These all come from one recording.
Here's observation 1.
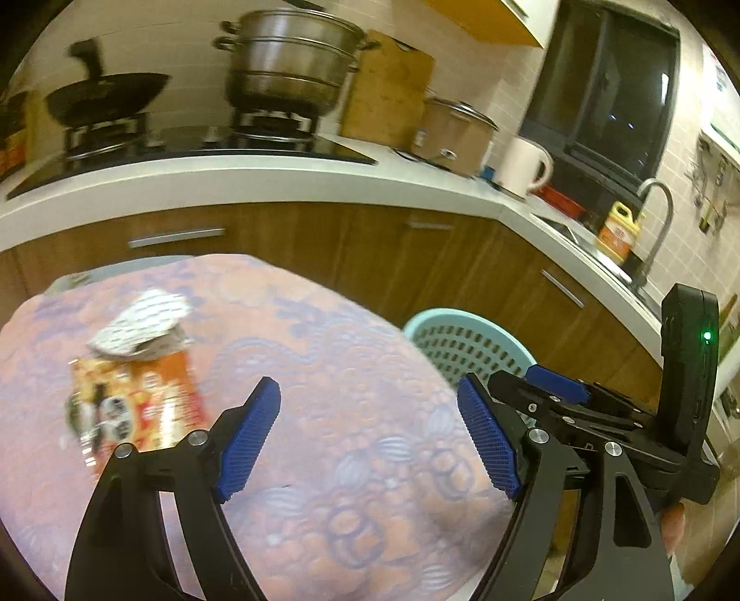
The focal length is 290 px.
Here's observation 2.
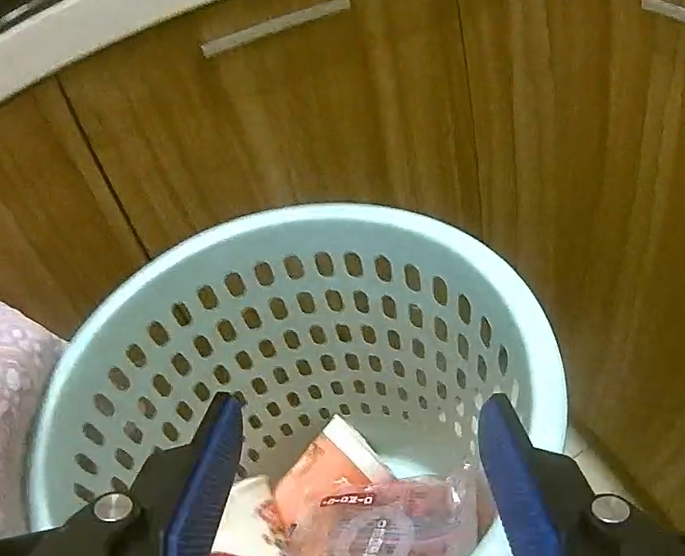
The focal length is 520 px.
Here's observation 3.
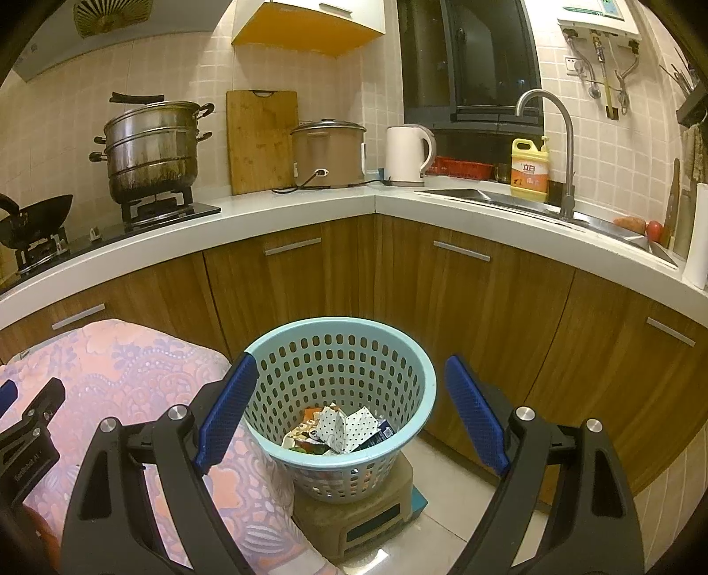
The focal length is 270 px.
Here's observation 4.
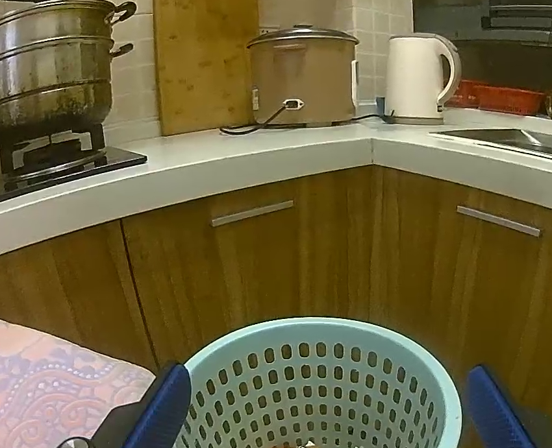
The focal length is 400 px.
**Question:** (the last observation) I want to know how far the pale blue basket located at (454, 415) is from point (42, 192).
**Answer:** Around 55.2 centimeters.

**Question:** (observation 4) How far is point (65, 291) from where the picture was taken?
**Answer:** Around 48.6 centimeters.

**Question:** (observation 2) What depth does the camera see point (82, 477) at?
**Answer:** Around 24.8 centimeters.

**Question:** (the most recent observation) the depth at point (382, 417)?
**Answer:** Around 41.4 centimeters.

